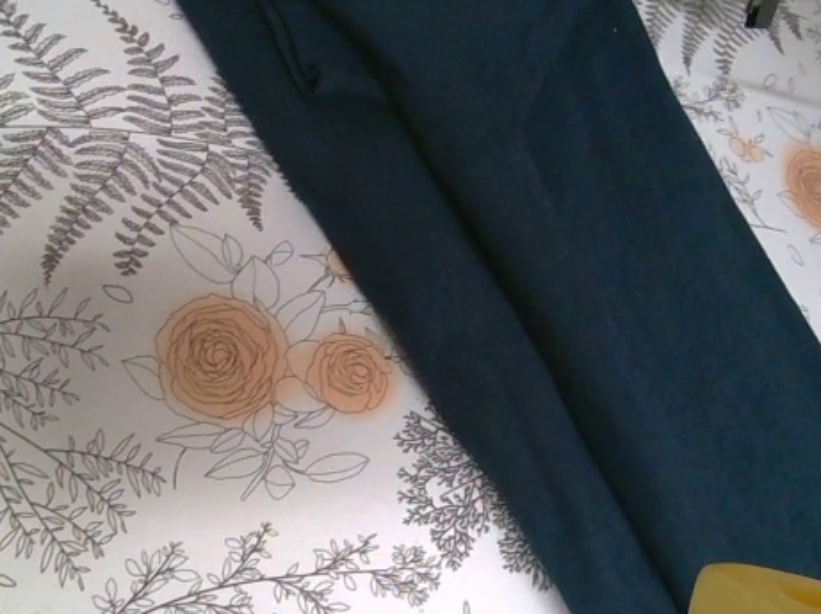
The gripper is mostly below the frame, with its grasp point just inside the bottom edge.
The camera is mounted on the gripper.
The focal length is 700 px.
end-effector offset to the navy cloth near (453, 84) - 4 cm right / 5 cm up / 19 cm forward
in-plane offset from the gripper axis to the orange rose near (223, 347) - 3 cm left / 2 cm down
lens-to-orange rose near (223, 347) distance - 21 cm
